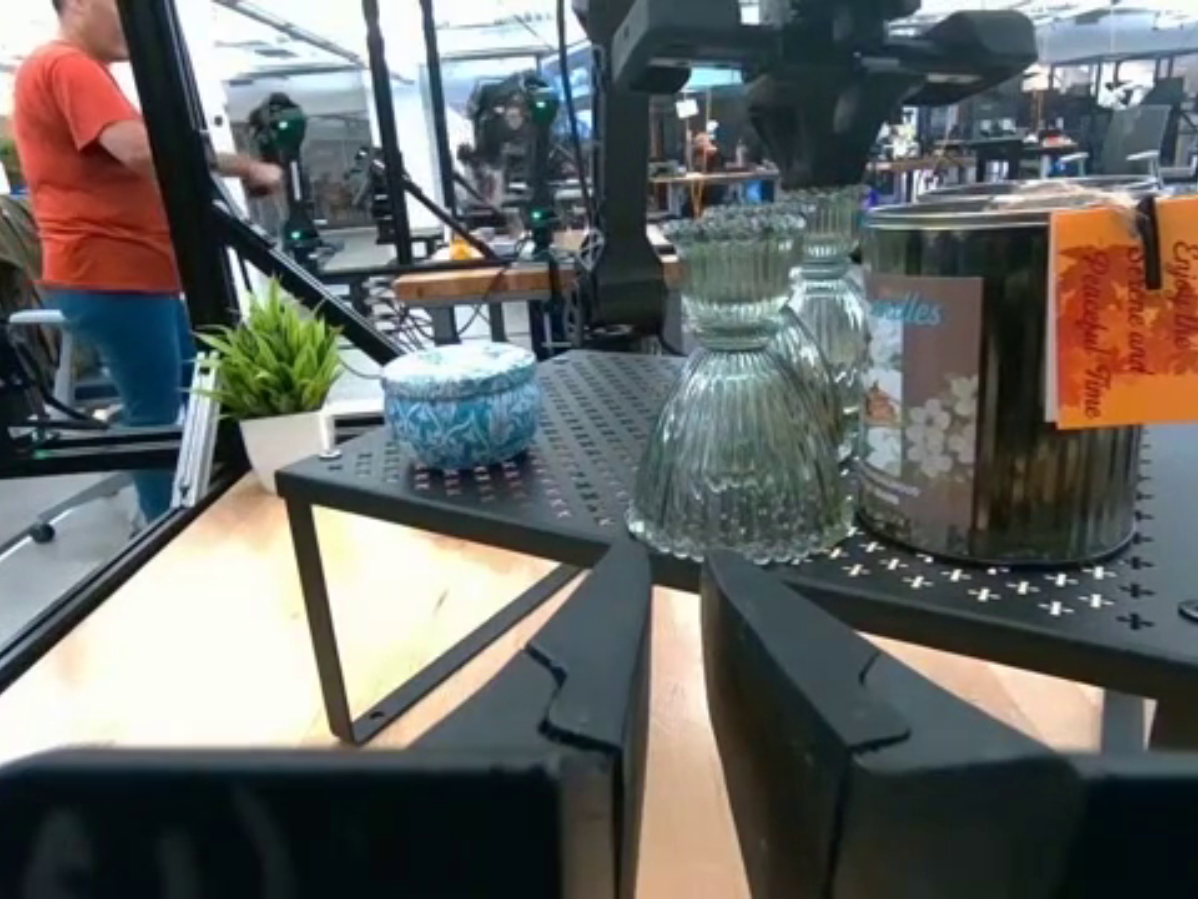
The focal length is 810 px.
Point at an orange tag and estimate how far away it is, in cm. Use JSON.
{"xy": [1139, 365], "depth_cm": 18.3}
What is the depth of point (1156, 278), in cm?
17.7
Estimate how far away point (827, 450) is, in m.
0.242
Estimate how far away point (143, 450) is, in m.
0.779
